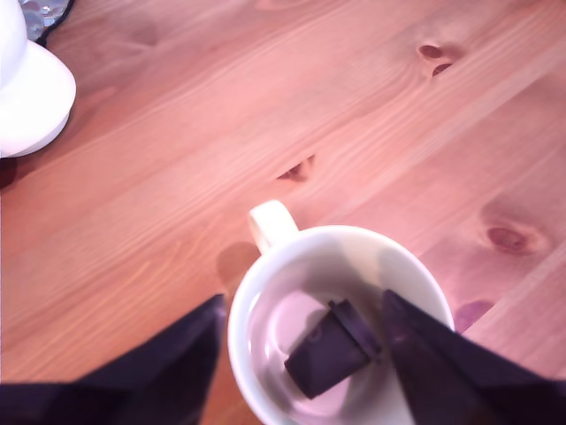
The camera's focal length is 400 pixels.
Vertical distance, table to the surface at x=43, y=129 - 2.1 centimetres
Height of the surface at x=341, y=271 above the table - 4.7 centimetres
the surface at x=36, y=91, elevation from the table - 3.5 centimetres
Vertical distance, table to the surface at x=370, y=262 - 6.4 centimetres
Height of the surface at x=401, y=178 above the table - 0.0 centimetres
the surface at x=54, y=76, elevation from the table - 3.0 centimetres
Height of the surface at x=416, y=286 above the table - 7.2 centimetres
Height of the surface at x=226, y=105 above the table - 0.0 centimetres
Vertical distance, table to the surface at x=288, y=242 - 7.9 centimetres
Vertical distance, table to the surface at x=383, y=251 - 7.5 centimetres
